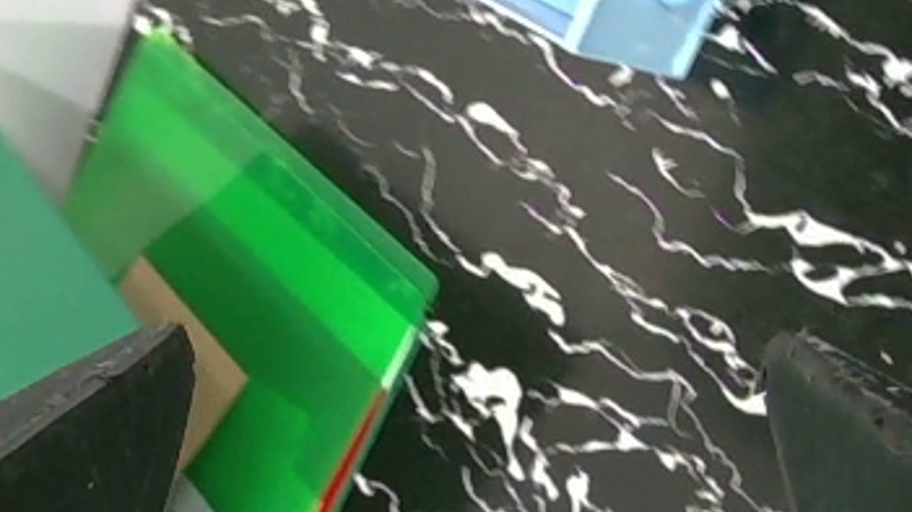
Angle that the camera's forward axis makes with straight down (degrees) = 41 degrees
